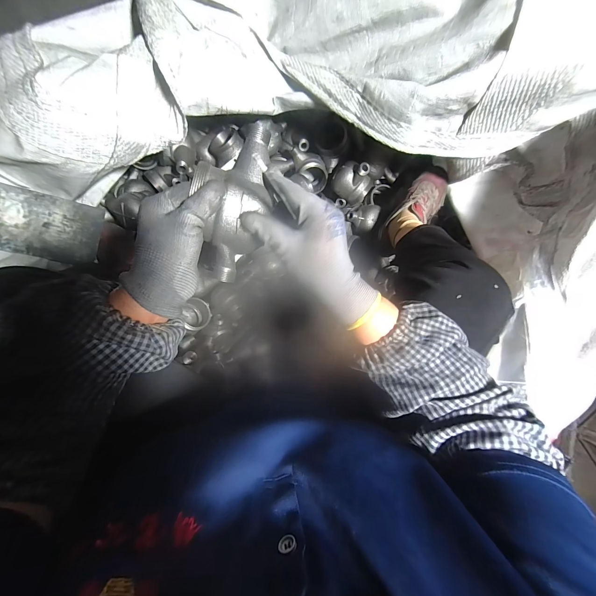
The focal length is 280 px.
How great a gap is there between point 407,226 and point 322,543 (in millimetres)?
531

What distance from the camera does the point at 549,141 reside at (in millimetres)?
528

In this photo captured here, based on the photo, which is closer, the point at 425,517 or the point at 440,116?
the point at 425,517

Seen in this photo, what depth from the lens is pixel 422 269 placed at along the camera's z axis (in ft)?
1.139

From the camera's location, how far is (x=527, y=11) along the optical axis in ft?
1.050

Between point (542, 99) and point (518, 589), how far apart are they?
0.540 metres

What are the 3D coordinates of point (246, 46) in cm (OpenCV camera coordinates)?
(-9.3, -46.0, 50.6)

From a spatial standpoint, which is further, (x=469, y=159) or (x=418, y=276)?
(x=469, y=159)

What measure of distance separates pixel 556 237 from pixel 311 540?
1.752ft

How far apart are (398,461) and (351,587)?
0.094 meters

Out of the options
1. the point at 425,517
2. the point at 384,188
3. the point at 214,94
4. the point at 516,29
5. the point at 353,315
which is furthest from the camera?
the point at 384,188

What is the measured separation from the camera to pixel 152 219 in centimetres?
22.6

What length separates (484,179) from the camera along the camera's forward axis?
0.633 meters

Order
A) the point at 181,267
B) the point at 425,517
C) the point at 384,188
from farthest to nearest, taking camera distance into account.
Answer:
1. the point at 384,188
2. the point at 181,267
3. the point at 425,517

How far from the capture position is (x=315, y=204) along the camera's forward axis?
248 mm

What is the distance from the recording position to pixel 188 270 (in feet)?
0.778

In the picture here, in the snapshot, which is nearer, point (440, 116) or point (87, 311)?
point (87, 311)

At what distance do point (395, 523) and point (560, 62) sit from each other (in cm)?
52.5

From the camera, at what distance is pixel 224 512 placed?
0.184m

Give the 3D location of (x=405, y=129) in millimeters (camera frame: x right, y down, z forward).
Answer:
(173, -272, 445)

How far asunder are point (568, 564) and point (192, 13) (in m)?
0.802

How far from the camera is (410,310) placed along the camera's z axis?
0.903 ft

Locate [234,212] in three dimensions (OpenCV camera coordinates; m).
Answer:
(-0.060, -0.081, 0.262)
